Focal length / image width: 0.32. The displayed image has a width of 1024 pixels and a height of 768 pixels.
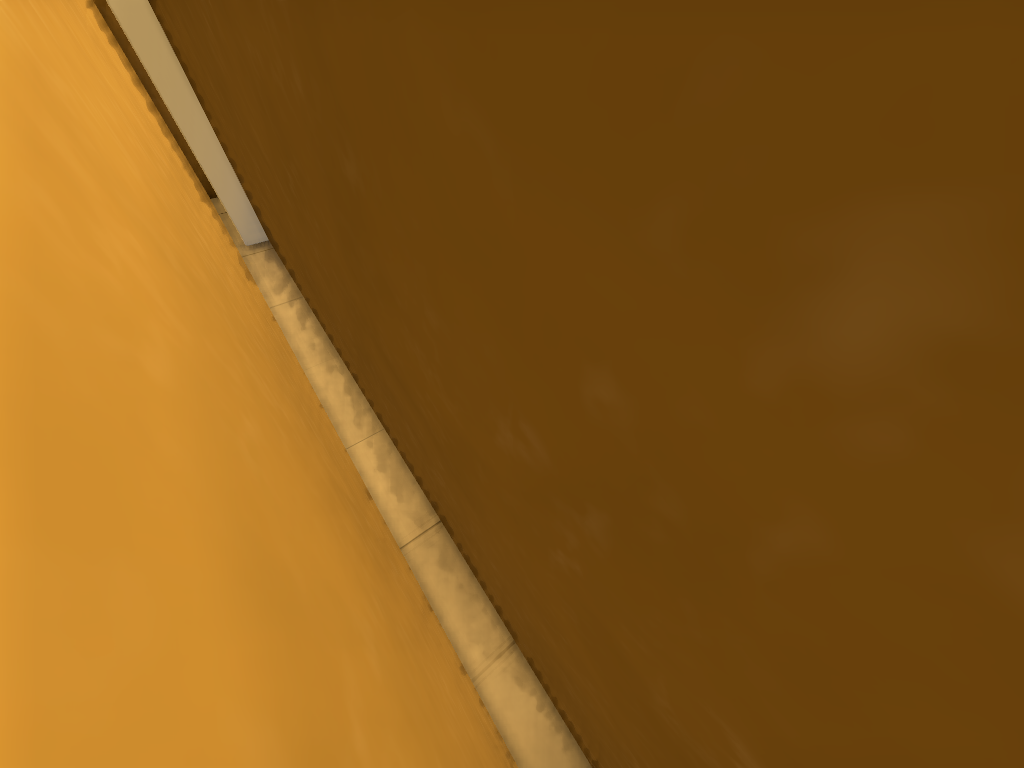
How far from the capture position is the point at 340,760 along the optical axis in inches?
5.37

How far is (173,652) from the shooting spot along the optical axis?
0.089 m

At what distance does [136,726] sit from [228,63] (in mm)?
975

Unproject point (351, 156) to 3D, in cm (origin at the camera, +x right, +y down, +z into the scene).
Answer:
(-15.8, -22.4, 35.4)

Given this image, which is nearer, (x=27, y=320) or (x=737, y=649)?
(x=27, y=320)

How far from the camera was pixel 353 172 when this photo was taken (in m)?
0.371

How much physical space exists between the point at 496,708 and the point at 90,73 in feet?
5.490

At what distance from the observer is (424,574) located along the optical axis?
1.350m

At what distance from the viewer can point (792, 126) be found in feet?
0.293

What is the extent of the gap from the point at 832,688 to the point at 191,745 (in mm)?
239

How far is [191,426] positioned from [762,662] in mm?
317

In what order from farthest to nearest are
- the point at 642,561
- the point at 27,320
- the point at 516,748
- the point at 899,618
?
the point at 516,748
the point at 642,561
the point at 899,618
the point at 27,320

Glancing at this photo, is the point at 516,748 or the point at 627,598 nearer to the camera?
the point at 627,598

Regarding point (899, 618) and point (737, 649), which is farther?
point (737, 649)

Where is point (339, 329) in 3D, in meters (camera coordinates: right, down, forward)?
(-0.591, -0.187, 1.235)

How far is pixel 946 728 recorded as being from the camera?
0.128m

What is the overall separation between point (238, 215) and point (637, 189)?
2.697 metres

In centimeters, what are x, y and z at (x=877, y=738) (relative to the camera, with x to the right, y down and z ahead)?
(15.8, 15.3, 15.6)

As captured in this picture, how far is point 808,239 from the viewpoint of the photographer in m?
0.097

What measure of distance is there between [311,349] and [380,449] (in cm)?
69.7

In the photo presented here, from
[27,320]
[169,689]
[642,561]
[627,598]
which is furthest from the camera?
[627,598]

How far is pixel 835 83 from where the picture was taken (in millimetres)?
80

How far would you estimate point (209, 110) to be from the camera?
1434 mm
